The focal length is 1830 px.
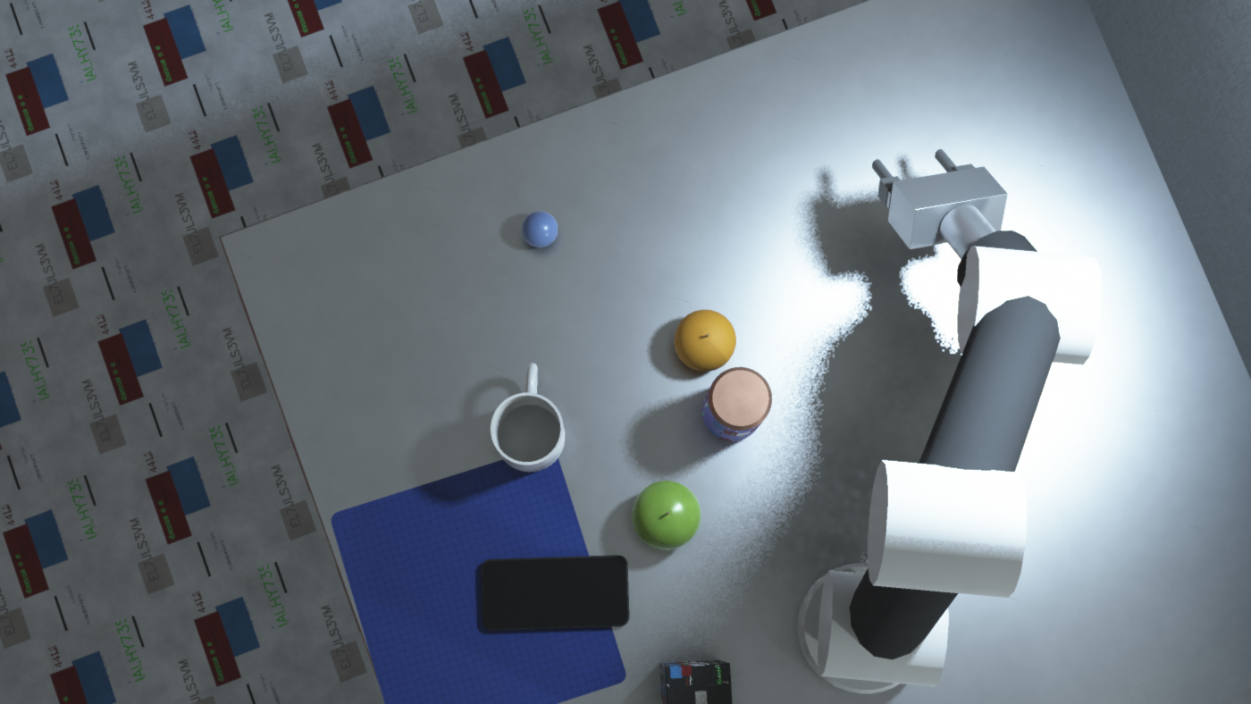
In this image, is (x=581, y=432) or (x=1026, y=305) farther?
(x=581, y=432)

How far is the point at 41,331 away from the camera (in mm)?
2792

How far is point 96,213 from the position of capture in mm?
2820

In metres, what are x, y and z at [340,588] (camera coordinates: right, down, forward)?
(-0.426, 0.354, 2.742)

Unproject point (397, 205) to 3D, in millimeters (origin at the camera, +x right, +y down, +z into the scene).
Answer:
(-253, -162, 2031)

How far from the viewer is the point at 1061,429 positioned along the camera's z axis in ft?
6.582

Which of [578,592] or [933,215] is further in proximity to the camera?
[578,592]

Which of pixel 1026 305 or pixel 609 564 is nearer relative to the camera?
pixel 1026 305

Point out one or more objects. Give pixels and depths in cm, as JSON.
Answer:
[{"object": "mug", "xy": [528, 428], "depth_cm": 199.3}, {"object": "ball", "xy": [540, 229], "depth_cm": 198.9}]

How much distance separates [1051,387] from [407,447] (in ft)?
2.325

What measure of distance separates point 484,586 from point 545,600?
67mm

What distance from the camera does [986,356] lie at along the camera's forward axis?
5.370 ft

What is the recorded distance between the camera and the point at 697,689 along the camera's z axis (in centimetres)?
180.1

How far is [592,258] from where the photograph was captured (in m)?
2.026

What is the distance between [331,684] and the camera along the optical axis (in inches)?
107.15

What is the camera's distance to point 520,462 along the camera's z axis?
190.1 cm

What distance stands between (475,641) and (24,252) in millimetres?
1229

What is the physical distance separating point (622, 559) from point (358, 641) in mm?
883
